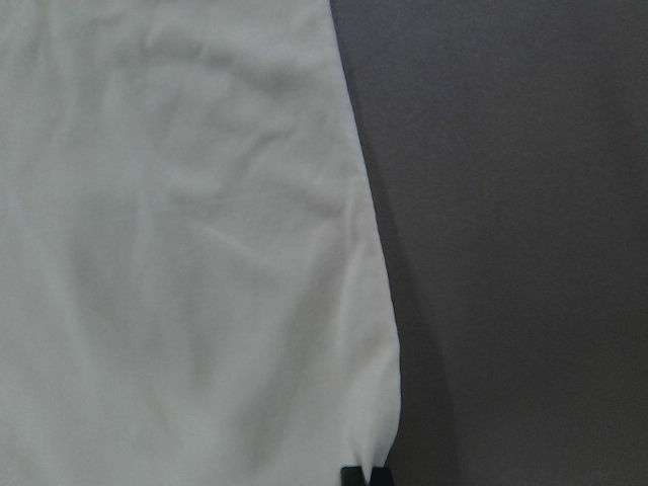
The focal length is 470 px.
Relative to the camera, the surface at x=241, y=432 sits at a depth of 16 cm.
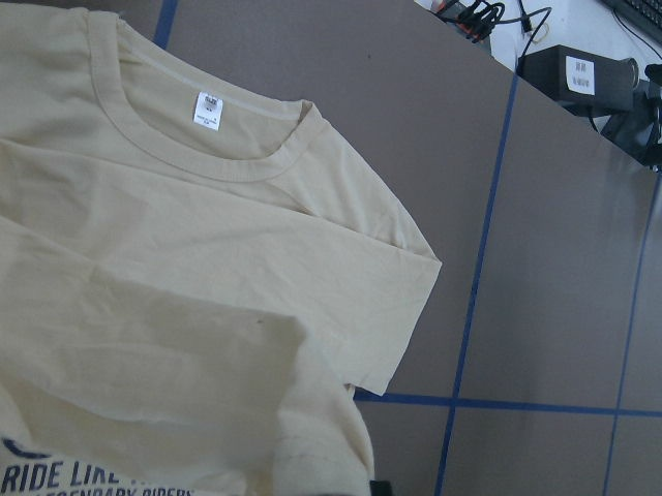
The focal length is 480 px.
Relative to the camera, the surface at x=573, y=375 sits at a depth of 70 cm.
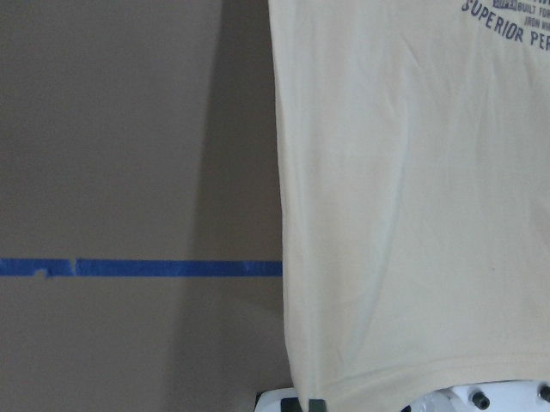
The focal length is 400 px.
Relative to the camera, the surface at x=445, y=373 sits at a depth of 26 cm.
